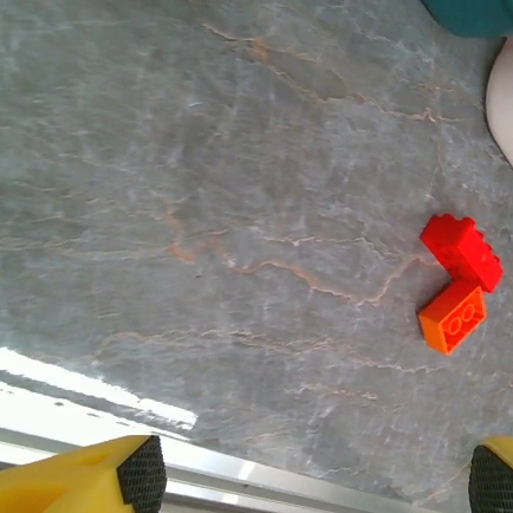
If a spotlight crossed the photo starting at the left edge, would it light the loose red brick at [461, 248] before or after lighting the centre? Format: JSON
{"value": "after"}
In standard image pixel coordinates, would the check x(the loose orange brick at [452, 316]) < x(the aluminium rail at [10, 420]) pass? Format: JSON
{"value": "no"}
If this photo were rotated a full 360 degrees, would the aluminium rail at [10, 420] end up to the right or left of the loose red brick at [461, 248]? Format: JSON
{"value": "left"}
